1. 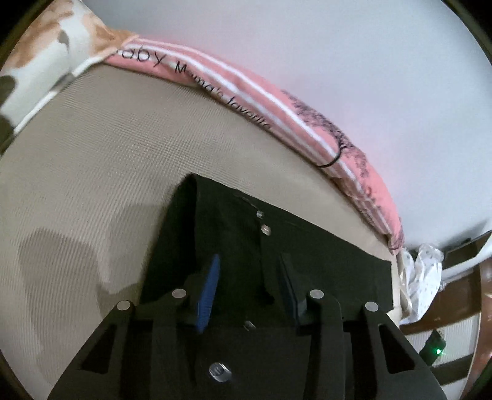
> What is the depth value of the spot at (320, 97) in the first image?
The spot at (320, 97) in the first image lies at roughly 35.5cm from the camera.
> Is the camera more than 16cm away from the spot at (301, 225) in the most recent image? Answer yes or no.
yes
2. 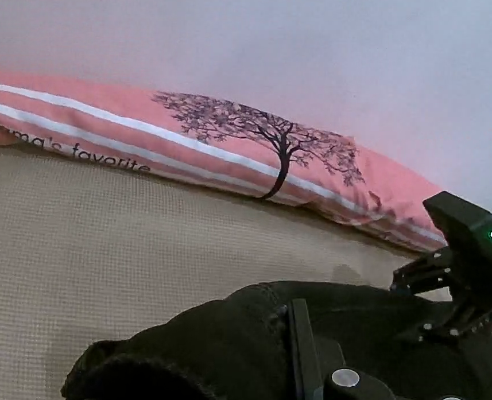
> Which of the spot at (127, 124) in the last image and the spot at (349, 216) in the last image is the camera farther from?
Of the spot at (127, 124) in the last image and the spot at (349, 216) in the last image, the one farther from the camera is the spot at (349, 216) in the last image.
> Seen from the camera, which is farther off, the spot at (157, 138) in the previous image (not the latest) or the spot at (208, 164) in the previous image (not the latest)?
Ranking the spot at (157, 138) in the previous image (not the latest) and the spot at (208, 164) in the previous image (not the latest) by depth, the farther comes out as the spot at (208, 164) in the previous image (not the latest).
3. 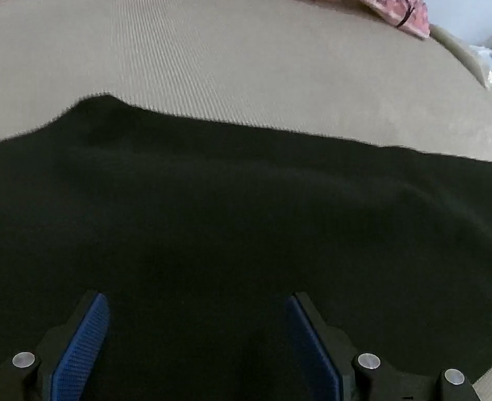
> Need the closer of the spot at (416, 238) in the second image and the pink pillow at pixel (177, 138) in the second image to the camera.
Between the spot at (416, 238) in the second image and the pink pillow at pixel (177, 138) in the second image, the lens is nearest to the pink pillow at pixel (177, 138) in the second image.
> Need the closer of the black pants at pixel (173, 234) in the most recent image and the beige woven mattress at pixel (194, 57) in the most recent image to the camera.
Weighing the black pants at pixel (173, 234) in the most recent image against the beige woven mattress at pixel (194, 57) in the most recent image for camera distance, the nearer is the black pants.
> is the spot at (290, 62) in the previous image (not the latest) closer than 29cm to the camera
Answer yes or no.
no
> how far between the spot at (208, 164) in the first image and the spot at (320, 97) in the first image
As the crow flies, the spot at (208, 164) in the first image to the spot at (320, 97) in the first image is 33.2cm.
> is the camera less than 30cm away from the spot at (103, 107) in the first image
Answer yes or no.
yes
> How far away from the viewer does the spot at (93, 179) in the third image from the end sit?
The camera sees the spot at (93, 179) in the third image from the end at a depth of 12.2cm.
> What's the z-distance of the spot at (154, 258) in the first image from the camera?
The range from the camera to the spot at (154, 258) in the first image is 13.2cm.
